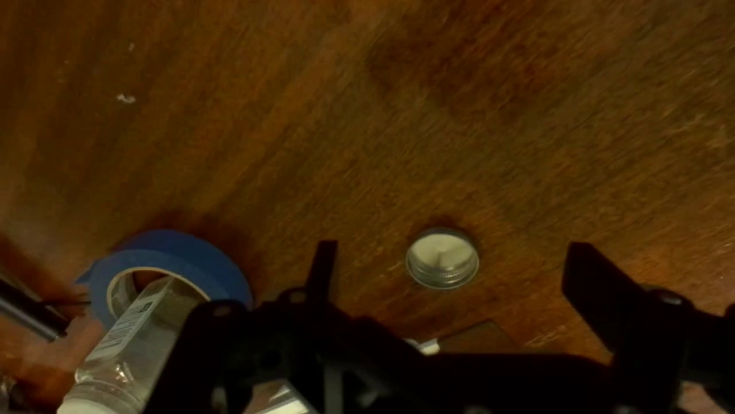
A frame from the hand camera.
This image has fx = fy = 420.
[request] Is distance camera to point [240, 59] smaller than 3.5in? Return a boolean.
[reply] false
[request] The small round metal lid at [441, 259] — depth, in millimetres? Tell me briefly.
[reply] The depth of the small round metal lid at [441, 259] is 269mm.
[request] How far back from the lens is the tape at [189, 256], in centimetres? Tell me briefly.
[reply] Relative to the camera, the tape at [189, 256] sits at a depth of 27.4cm.
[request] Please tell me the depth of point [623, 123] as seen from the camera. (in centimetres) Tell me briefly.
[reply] From where the picture was taken, point [623, 123] is about 20.9cm away.
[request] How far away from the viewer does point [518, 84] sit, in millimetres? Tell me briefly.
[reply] The range from the camera to point [518, 84] is 205mm.
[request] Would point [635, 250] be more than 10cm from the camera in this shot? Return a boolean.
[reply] true
